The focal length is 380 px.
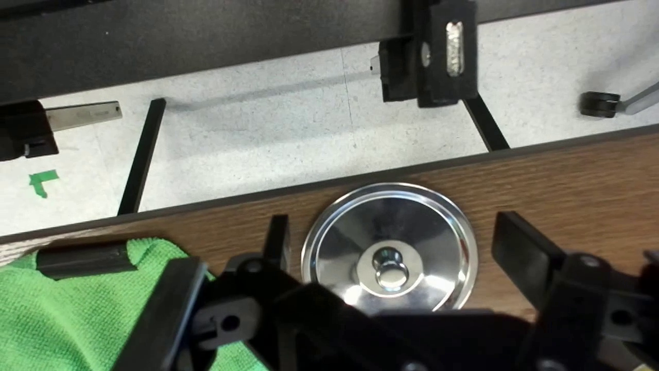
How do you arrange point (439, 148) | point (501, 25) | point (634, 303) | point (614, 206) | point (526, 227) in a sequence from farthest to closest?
point (439, 148) > point (501, 25) > point (614, 206) > point (526, 227) > point (634, 303)

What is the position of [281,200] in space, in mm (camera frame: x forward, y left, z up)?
(207, 26, -8)

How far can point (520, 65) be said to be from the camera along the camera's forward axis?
0.834 meters

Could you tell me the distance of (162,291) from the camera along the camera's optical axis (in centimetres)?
10.1

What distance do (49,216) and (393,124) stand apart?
93.3cm

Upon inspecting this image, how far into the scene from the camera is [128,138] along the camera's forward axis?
0.935 meters

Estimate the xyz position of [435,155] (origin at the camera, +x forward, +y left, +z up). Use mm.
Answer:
(958, -271, 77)

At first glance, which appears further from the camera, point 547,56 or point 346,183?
point 547,56

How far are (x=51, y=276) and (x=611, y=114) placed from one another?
1.033m

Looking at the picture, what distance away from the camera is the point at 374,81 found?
880 millimetres

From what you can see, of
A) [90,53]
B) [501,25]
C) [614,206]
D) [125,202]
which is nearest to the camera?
[90,53]

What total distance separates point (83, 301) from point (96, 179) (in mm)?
883

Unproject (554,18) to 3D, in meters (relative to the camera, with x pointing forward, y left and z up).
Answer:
(0.804, -0.480, 0.356)

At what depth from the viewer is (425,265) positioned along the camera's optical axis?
21.4cm

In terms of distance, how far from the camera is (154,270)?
217 millimetres

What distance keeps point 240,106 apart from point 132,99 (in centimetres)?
25.8

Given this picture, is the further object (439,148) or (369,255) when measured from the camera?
(439,148)

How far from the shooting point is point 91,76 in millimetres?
187

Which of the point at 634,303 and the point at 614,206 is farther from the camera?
the point at 614,206

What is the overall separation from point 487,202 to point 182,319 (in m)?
0.168

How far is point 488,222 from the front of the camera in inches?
8.22

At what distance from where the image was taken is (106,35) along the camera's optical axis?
0.181 metres

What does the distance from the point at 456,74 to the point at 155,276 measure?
0.632 feet
